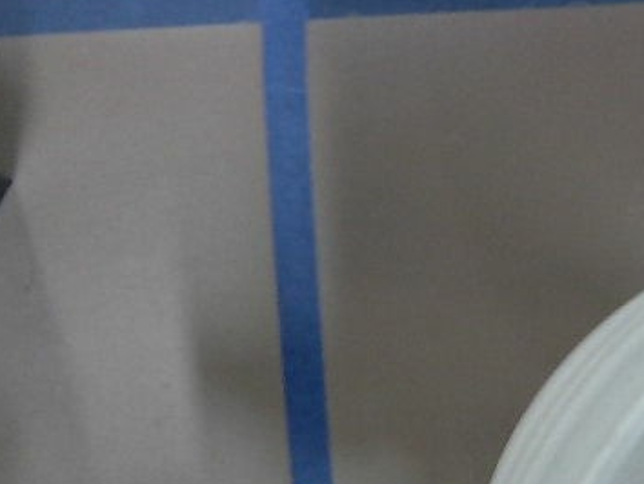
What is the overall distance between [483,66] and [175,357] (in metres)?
0.106

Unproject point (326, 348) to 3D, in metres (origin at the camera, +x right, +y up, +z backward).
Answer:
(0.001, -0.027, -0.215)

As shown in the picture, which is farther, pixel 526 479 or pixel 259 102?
pixel 259 102

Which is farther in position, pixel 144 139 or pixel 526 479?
pixel 144 139

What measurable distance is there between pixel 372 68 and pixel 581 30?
55 millimetres

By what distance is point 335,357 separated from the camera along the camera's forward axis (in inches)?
8.49

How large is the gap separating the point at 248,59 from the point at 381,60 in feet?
0.105

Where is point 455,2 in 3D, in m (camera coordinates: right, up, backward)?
(0.033, 0.059, -0.211)

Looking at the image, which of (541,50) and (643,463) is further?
(541,50)

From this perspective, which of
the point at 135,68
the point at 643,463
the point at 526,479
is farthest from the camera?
the point at 135,68

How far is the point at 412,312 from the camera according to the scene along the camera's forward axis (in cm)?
21.7

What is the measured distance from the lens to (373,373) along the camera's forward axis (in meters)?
0.217

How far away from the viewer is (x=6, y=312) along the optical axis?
20.7cm

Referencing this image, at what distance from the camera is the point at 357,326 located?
216 millimetres

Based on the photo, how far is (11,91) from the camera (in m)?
0.203

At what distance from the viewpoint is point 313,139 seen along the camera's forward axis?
0.691 feet

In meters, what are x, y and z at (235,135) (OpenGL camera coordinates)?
(-0.021, 0.025, -0.209)

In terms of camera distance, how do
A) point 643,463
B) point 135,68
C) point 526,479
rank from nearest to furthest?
point 526,479, point 643,463, point 135,68

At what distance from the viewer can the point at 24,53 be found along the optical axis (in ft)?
0.664

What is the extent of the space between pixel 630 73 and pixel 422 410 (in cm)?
10.3

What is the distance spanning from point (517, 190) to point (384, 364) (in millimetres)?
57

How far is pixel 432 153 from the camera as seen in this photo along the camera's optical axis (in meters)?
0.214
